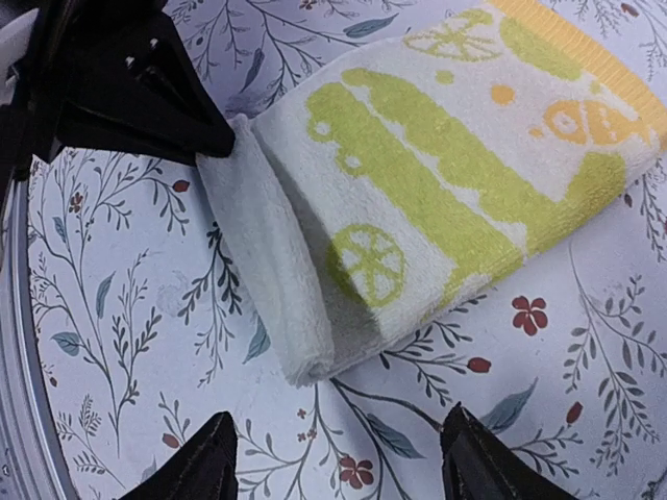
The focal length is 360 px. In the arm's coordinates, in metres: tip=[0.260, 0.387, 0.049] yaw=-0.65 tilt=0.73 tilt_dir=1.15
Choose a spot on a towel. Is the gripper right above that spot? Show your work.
Towel: at (448, 150)
Spot straight below the gripper: (361, 405)
Gap right in the picture ≈ 0.043 m
Gap up in the picture ≈ 0.100 m
Picture right, in the arm's axes = (cos(yaw), sin(yaw)) = (cos(-0.65), sin(-0.65)) = (0.796, -0.605)
Picture up, in the arm's axes = (-sin(yaw), cos(yaw)) = (0.605, 0.796)
Move = gap right × picture right + gap up × picture up = 0.043 × (0.796, -0.605) + 0.100 × (0.605, 0.796) = (0.095, 0.054) m
Target = tip + move = (0.260, 0.387) + (0.095, 0.054) = (0.355, 0.441) m
Distance to move = √(0.095² + 0.054²) = 0.109 m
Lined up (within 0.02 m)? 0.109 ≥ 0.02, so no
